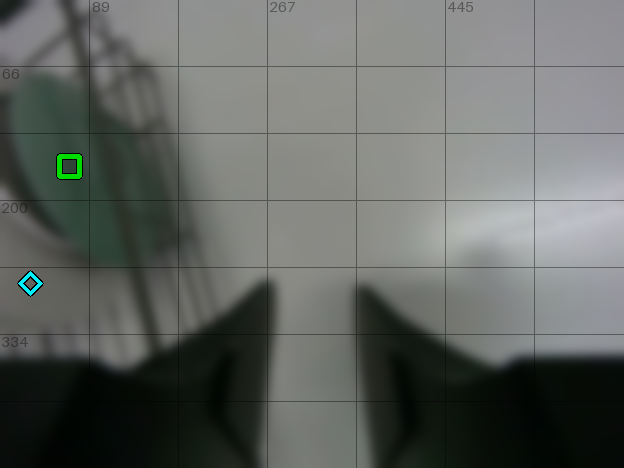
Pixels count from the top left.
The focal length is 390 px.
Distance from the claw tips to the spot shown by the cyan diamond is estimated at 0.191 m.
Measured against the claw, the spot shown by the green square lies left.
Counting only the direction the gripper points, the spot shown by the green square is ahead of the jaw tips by 0.108 m.
